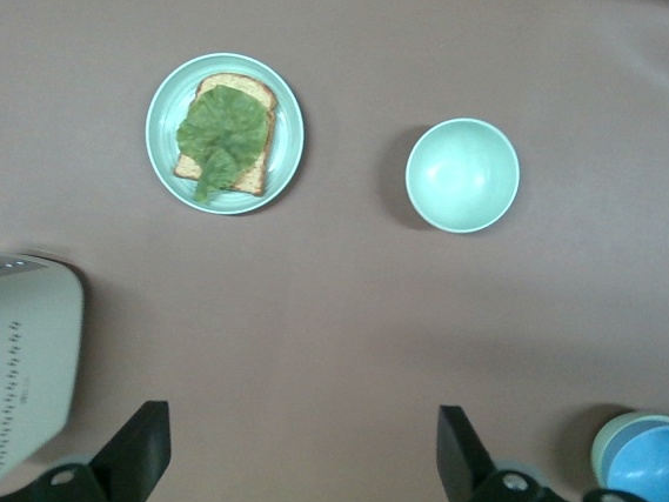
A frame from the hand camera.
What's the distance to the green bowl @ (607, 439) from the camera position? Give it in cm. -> 57.8 cm.
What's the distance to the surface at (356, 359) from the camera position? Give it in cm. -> 61.8 cm.
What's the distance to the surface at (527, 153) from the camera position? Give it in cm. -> 59.4 cm.
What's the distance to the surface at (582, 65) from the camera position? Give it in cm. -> 58.4 cm.
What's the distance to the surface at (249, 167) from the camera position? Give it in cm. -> 57.3 cm.
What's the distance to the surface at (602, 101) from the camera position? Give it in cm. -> 58.8 cm.
